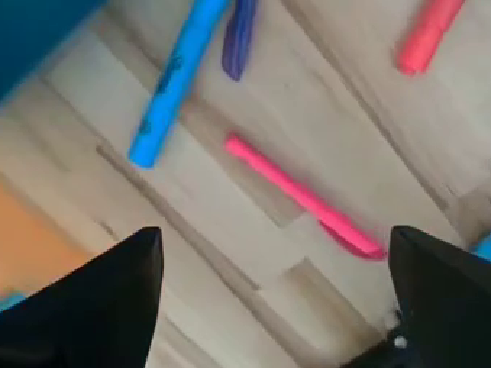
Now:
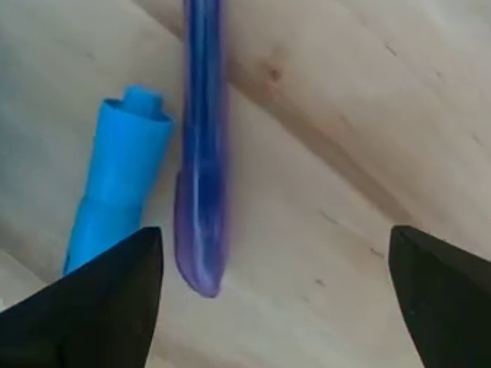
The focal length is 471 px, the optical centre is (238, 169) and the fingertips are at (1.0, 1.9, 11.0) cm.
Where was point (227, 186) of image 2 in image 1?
[253, 28]
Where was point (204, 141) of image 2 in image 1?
[246, 3]
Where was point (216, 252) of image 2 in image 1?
[241, 59]
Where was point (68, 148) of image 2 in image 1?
out of view
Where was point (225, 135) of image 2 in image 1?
[255, 2]
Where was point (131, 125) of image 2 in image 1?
out of view
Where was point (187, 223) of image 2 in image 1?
[231, 41]
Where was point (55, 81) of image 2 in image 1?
out of view
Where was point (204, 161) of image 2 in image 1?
[245, 12]
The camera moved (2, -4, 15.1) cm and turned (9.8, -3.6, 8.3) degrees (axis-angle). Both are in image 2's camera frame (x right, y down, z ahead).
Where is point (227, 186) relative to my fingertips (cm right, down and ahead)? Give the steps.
Same point in image 1: (253, 28)
Lens distortion: small
Corrected for the turn = (253, 28) rotated by (-9.8, 3.6, -8.3) degrees = (267, 109)
Disparity in y = 109 − 186 = -77 px
Pixels from centre = 109 − 169 = -60 px
Depth = (focal length × move down − pixels from centre × move ahead) ÷ disparity = (471 × (-4) − (-60) × 15.1) ÷ (-77) = (-1884 − (-906)) ÷ (-77) = -978 ÷ (-77) = 12.7 cm
Right of the camera = (x − centre x) × depth ÷ focal length = (227 − 238) × 12.7 ÷ 471 = -0.3 cm
Down from the camera = (y − centre y) × depth ÷ focal length = (186 − 169) × 12.7 ÷ 471 = 0.5 cm
Offset = (right, down, depth) − fingertips = (-0.3, 0.5, 12.7) − (1.0, 1.9, 11.0) = (-1.3, -1.4, 1.7) cm
If I closed now, would that point be between the fingertips? no
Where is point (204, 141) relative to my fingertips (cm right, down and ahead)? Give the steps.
Same point in image 1: (246, 3)
Lens distortion: small
Corrected for the turn = (246, 3) rotated by (-9.8, 3.6, -8.3) degrees = (257, 87)
Disparity in y = 87 − 141 = -54 px
Pixels from centre = 87 − 169 = -82 px
Depth = (focal length × move down − pixels from centre × move ahead) ÷ disparity = (471 × (-4) − (-82) × 15.1) ÷ (-54) = (-1884 − (-1238.2)) ÷ (-54) = -645.8 ÷ (-54) = 12.0 cm
Right of the camera = (x − centre x) × depth ÷ focal length = (204 − 238) × 12.0 ÷ 471 = -0.9 cm
Down from the camera = (y − centre y) × depth ÷ focal length = (141 − 169) × 12.0 ÷ 471 = -0.7 cm
Offset = (right, down, depth) − fingertips = (-0.9, -0.7, 12.0) − (1.0, 1.9, 11.0) = (-1.9, -2.6, 1.0) cm
If I closed now, would that point be between the fingertips? no
